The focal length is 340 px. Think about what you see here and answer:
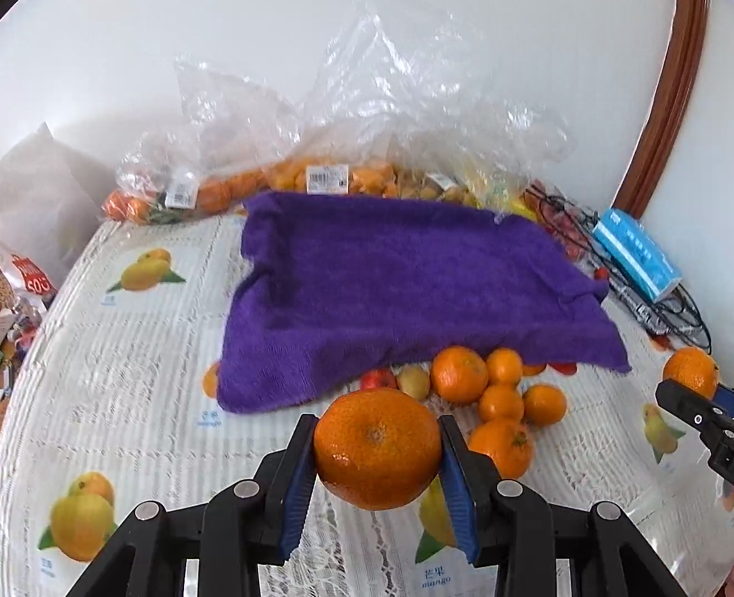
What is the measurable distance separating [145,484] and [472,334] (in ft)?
0.810

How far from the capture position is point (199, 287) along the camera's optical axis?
0.287 metres

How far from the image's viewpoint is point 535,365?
0.272 meters

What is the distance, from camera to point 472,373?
221mm

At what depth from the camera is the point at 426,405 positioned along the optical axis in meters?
0.233

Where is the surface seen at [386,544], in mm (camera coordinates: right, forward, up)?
(10, 154, -135)

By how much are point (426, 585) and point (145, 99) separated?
2.106ft

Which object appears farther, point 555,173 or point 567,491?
point 555,173

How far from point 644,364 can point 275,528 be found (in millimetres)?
421

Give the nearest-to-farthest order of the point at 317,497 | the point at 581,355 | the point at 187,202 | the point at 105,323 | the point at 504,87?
the point at 317,497
the point at 105,323
the point at 581,355
the point at 187,202
the point at 504,87

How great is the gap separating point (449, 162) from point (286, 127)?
219mm

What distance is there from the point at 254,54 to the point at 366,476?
0.521 m

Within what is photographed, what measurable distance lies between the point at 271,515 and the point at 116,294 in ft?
0.998

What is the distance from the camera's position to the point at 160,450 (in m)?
0.173

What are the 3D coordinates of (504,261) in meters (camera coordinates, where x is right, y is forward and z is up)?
(0.163, 0.386, 0.047)

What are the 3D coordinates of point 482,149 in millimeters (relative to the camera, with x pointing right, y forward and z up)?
(130, 354, 175)

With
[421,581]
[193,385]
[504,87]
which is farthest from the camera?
[504,87]

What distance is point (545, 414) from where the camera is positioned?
21.5 centimetres

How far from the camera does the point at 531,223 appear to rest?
1.339 ft

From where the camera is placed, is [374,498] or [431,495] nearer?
[374,498]

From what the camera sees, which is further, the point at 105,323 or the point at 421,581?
the point at 105,323

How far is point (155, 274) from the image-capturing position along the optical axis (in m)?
0.292

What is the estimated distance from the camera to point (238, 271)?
1.010 feet
